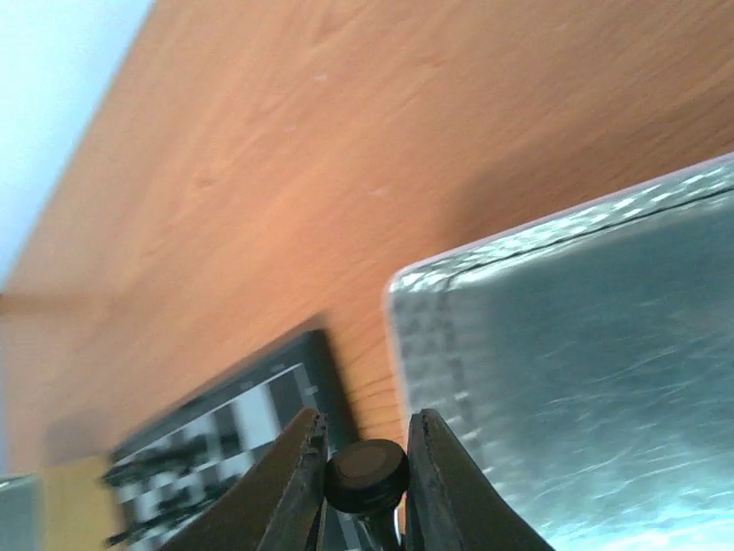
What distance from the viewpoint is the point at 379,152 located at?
23.5 centimetres

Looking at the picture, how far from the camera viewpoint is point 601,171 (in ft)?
0.553

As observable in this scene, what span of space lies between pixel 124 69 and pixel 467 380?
17.56 inches

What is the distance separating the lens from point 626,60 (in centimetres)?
16.4

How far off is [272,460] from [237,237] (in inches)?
10.23

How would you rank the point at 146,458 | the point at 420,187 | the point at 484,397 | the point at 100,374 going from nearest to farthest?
the point at 484,397, the point at 420,187, the point at 146,458, the point at 100,374

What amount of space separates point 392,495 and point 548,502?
0.392ft

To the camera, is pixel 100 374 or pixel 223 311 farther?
pixel 100 374

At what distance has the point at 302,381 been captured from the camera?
0.796 ft

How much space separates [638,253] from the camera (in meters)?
0.158

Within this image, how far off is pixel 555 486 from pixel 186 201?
0.316 meters

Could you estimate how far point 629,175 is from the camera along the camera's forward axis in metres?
0.163

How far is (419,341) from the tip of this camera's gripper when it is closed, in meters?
0.087

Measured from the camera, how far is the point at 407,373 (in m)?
0.168

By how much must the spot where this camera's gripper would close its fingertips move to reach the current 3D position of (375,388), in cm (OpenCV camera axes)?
(0.3, 2.7, 13.7)

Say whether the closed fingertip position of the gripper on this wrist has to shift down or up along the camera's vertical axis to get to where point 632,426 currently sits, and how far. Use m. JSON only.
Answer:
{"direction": "down", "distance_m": 0.022}

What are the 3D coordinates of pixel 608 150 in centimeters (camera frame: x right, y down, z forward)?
(9.1, -4.6, 16.7)

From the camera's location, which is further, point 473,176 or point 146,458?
point 146,458

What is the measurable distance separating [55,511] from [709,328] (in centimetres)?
49.1

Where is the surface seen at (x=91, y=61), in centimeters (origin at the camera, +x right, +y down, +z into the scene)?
(-29.1, -22.4, 46.9)

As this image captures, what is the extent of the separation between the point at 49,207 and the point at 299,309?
0.481 m

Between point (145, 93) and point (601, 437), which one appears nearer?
point (601, 437)

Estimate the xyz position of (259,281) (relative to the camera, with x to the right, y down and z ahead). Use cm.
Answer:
(-7.0, 0.6, 29.4)

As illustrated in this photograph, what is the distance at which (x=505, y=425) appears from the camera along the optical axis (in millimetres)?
186

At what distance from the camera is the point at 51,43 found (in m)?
0.438

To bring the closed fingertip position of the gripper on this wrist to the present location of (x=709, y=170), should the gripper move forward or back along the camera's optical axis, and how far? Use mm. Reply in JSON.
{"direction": "forward", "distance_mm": 18}

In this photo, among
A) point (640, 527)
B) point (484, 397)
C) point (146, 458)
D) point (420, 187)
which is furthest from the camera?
point (146, 458)
